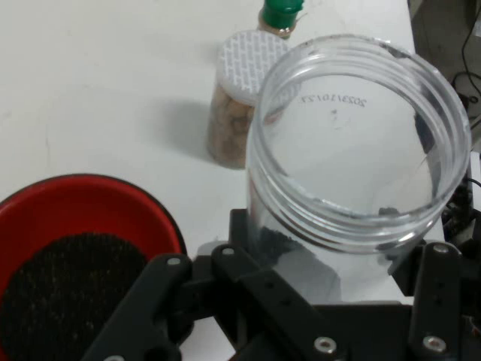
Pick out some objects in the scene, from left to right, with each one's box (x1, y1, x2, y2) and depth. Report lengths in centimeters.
- red bowl: [0, 174, 186, 299]; 35.7 cm
- black seeds: [0, 233, 147, 361]; 34.1 cm
- jar of brown nuts: [207, 30, 289, 168]; 35.5 cm
- green capped bottle: [259, 0, 304, 39]; 42.3 cm

